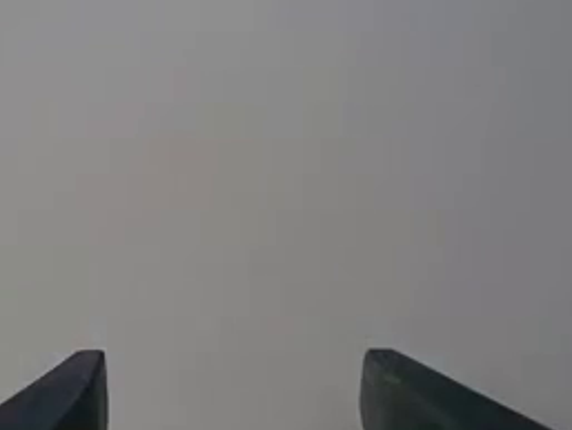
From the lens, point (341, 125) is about 228 mm away.
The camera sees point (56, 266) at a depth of 222 mm.
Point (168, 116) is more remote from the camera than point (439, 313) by 40 mm.
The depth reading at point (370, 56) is 237 mm.
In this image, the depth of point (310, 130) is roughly 229 mm.
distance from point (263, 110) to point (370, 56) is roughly 37 mm
